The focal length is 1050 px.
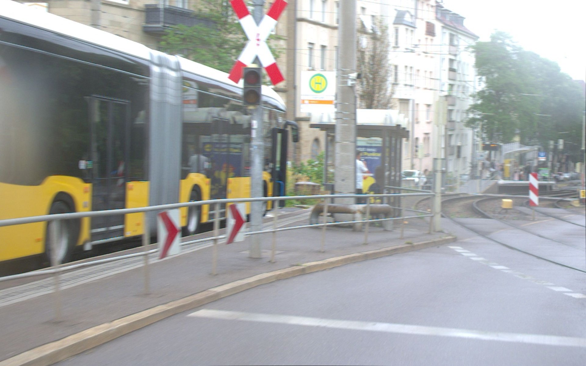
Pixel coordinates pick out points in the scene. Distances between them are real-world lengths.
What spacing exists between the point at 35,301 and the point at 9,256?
1776 millimetres

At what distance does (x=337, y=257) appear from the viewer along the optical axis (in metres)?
16.6

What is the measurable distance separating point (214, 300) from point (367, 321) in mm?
1777

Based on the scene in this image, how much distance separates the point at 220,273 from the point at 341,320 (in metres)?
2.58

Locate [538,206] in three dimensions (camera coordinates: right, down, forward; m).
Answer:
(7.59, 0.82, 32.05)

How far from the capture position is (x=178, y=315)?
396 inches

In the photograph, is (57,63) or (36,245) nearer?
(36,245)

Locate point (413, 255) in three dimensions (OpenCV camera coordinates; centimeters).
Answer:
(220, 136, 1880)

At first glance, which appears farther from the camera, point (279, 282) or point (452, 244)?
point (452, 244)

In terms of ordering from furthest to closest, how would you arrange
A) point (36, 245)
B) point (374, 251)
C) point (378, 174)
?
point (378, 174), point (374, 251), point (36, 245)

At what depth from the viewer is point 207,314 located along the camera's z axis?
34.9 feet

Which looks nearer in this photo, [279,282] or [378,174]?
[279,282]

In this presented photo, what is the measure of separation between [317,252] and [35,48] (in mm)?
5495

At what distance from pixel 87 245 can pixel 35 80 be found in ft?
10.2

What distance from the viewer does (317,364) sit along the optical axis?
27.0 feet

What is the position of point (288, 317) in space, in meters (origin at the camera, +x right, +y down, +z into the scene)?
(-0.02, 1.40, 10.67)

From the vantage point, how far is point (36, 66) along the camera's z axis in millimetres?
15801

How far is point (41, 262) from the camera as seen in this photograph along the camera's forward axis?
1300 cm

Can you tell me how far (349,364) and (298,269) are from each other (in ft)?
20.3

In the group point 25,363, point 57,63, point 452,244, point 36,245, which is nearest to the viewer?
point 25,363

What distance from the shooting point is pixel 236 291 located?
38.5 feet

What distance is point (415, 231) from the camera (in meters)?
23.7

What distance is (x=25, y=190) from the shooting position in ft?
40.4
